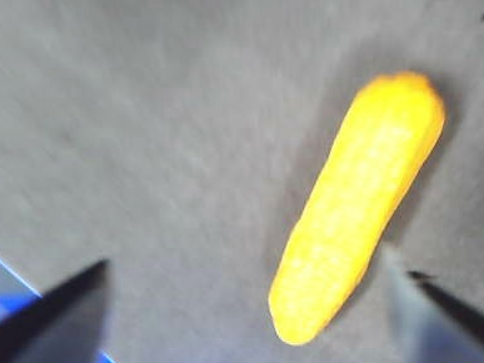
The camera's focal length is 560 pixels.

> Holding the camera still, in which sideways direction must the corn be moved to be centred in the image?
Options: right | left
left
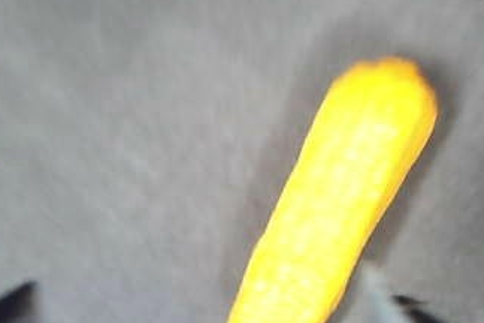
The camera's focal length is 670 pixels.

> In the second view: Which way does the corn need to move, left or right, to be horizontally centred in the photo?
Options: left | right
left
